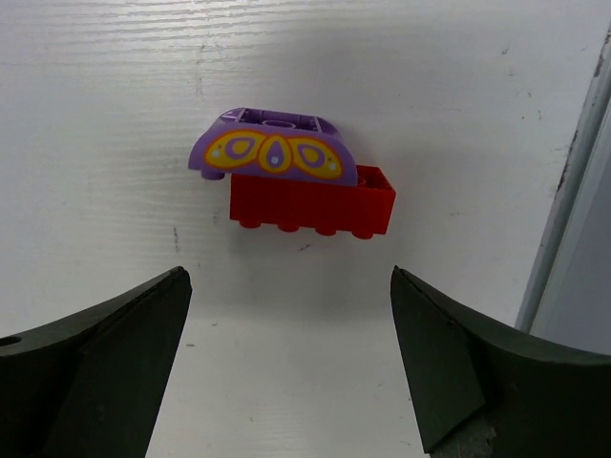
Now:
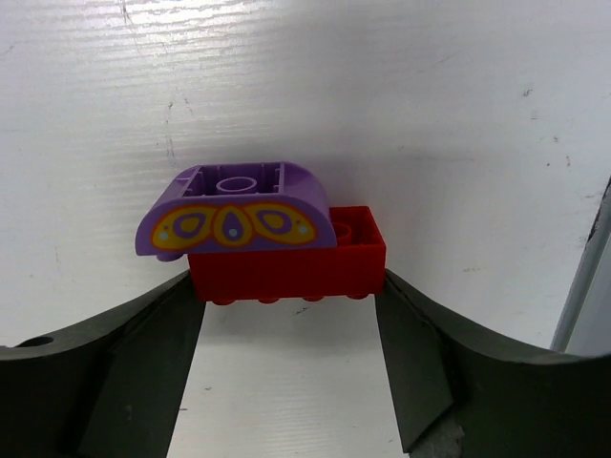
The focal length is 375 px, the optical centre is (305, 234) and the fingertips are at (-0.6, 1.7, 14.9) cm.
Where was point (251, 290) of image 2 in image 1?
[278, 216]
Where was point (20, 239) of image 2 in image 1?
[58, 168]
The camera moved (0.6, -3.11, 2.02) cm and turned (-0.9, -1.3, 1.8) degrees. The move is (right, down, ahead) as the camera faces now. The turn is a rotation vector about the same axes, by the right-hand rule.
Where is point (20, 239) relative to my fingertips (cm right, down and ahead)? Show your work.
In image 1: (58, 168)
Lens distortion: small
Without the rotation = (58, 168) rotated by (0.9, 1.3, -1.8) degrees = (67, 170)
Parallax in y = 170 - 239 = -69 px
Pixels from centre = 170 - 234 = -64 px
Depth = (focal length * move down - pixels from centre * move ahead) / parallax = (375 * (-3.11) - (-64) * 2.02) / (-69) = (-1166.25 - (-129.28)) / (-69) = -1036.97 / (-69) = 15.0 cm
Right of the camera ≈ -11.6 cm
Down from the camera ≈ 0.2 cm
Offset = (right, down, depth) - fingertips = (-11.6, 0.2, 15.0) - (-0.6, 1.7, 14.9) = (-11.0, -1.5, 0.1) cm
Between the fingers? no
